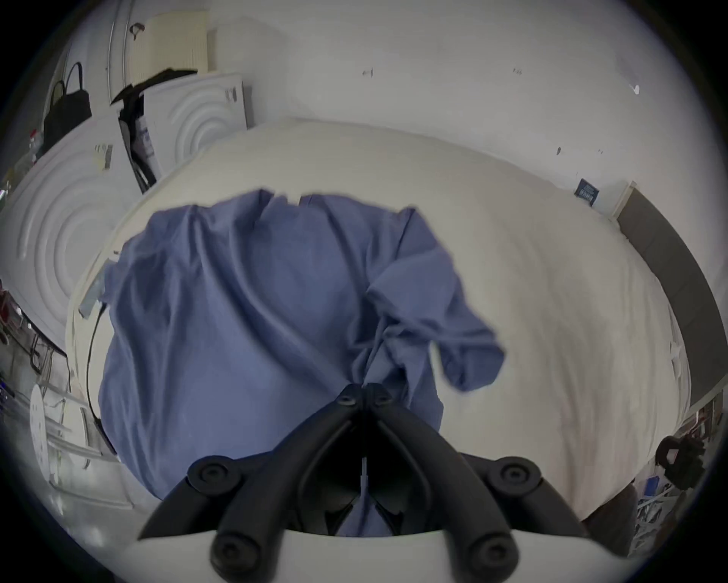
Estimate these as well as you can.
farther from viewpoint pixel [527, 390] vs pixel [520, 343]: pixel [520, 343]
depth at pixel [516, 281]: 264 mm
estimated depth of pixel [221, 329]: 194 mm
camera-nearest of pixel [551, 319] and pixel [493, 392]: pixel [493, 392]
